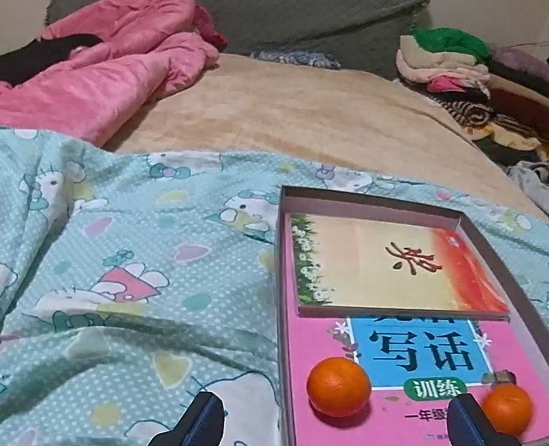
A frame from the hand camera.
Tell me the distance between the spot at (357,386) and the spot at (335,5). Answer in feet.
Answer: Roughly 6.5 ft.
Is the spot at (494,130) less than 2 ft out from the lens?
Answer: No.
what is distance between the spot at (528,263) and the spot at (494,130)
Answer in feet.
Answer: Roughly 4.3 ft.
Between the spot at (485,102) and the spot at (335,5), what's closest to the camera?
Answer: The spot at (485,102).
